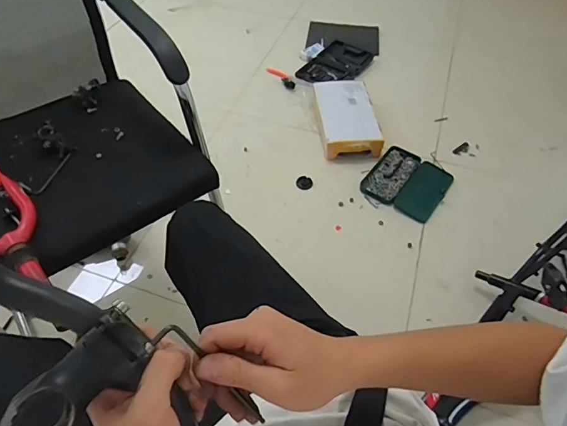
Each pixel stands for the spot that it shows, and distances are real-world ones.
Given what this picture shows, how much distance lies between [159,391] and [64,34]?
8.358 feet

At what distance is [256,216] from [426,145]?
0.712 meters

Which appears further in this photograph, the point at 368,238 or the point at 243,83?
the point at 243,83

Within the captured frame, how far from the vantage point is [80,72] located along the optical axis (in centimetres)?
239.6

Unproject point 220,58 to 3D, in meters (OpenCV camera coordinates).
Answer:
(-0.291, -0.709, 1.931)

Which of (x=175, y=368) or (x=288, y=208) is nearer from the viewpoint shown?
(x=175, y=368)

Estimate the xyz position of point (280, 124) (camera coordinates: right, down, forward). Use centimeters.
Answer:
(-1.4, -34.4, 164.2)

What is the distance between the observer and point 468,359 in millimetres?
371

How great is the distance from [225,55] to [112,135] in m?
1.187

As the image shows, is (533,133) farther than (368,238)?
Yes

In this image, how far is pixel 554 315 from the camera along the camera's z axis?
1088 millimetres

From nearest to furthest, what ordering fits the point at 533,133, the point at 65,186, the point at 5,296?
the point at 5,296, the point at 65,186, the point at 533,133

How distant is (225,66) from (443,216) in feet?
3.780

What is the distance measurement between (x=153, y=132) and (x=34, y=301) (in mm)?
680

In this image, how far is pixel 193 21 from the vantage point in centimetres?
204.8

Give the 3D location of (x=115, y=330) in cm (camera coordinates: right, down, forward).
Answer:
(-10.9, 7.6, 27.8)

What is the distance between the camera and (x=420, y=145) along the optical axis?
165.5cm

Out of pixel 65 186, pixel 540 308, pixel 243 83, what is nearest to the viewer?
pixel 65 186

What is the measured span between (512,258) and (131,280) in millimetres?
1167

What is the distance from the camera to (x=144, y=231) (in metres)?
1.260

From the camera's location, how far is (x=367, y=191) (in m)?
1.410

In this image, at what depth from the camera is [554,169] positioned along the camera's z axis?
1520 mm

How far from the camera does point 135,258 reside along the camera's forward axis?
123.5 centimetres
